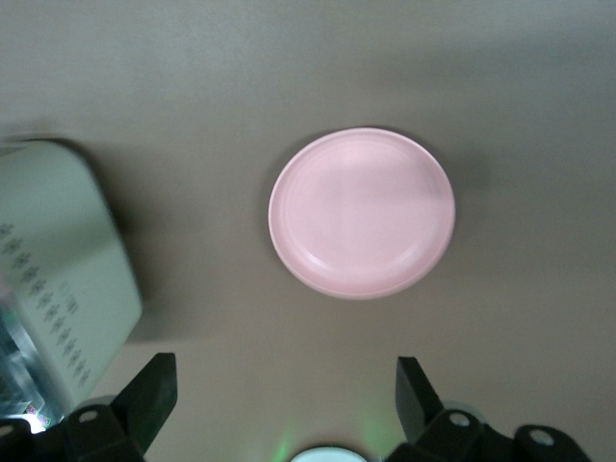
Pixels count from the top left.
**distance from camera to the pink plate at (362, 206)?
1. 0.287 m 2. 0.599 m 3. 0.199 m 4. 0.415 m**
4

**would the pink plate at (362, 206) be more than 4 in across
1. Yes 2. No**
1

